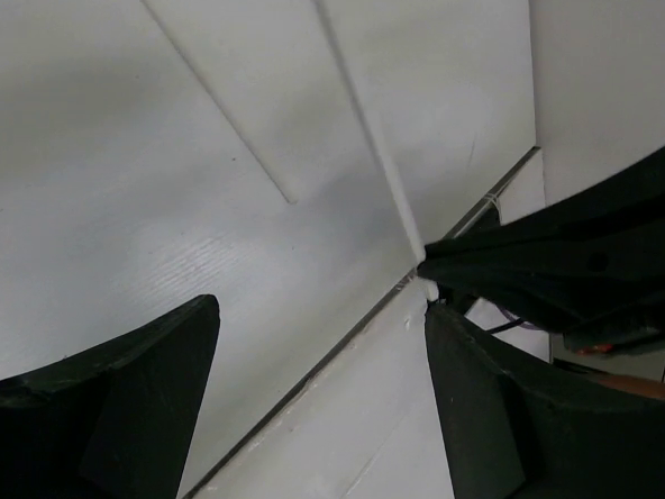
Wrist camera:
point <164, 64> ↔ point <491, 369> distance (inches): 10
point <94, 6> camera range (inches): 9
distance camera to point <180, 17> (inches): 10
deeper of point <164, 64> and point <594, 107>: point <594, 107>
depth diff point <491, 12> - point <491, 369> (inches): 18
